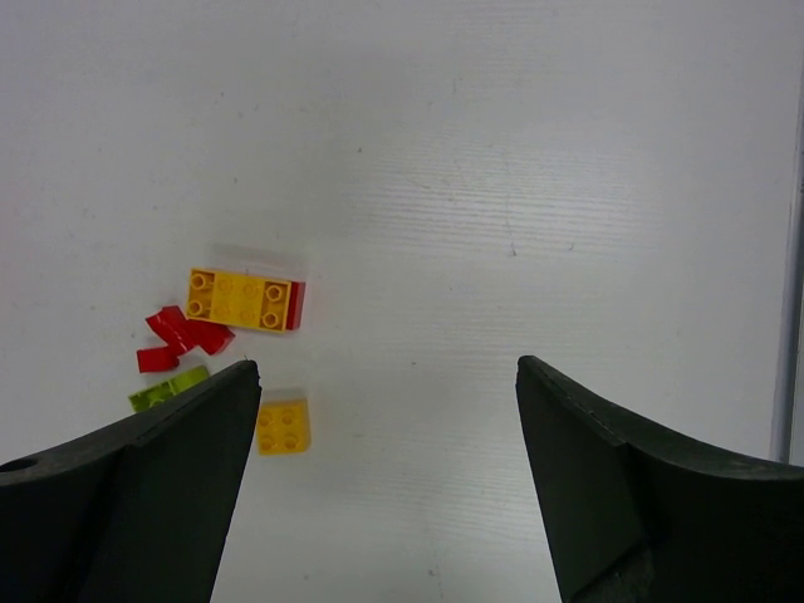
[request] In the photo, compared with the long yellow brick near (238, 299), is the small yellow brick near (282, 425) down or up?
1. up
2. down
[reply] 2. down
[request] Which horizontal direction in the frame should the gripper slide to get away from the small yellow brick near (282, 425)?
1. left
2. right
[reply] 2. right
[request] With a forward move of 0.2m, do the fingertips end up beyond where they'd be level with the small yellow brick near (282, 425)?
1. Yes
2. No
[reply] 1. Yes
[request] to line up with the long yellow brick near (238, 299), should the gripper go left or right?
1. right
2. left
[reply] 2. left
